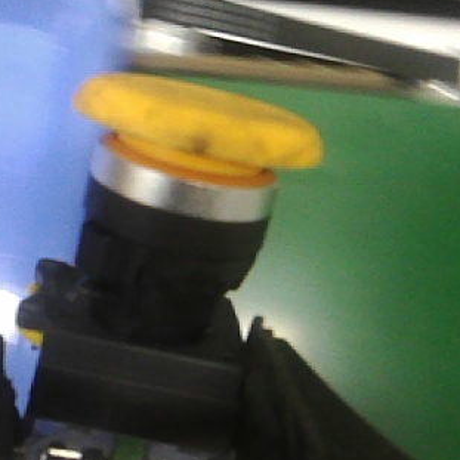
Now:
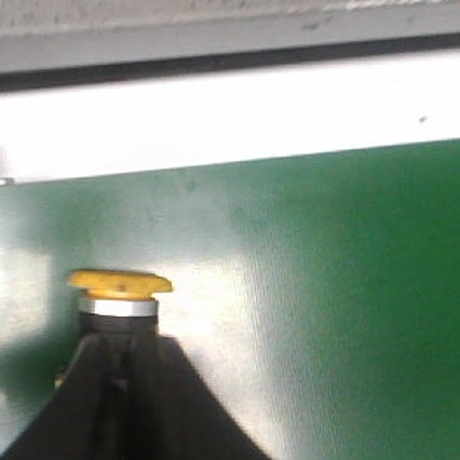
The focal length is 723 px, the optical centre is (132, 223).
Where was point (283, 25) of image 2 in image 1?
out of view
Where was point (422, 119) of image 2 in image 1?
out of view
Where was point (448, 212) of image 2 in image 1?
out of view
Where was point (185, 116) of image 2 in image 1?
out of view
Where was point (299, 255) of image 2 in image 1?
out of view
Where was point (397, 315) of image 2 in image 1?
out of view
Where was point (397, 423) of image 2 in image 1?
out of view
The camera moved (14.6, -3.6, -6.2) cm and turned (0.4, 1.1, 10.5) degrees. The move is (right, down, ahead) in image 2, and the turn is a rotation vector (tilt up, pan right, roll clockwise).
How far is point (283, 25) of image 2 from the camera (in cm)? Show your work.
Same point in image 1: out of view, so can't triangulate
Depth: about 27.4 cm
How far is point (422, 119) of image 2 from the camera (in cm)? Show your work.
Same point in image 1: out of view, so can't triangulate
Depth: about 31.4 cm
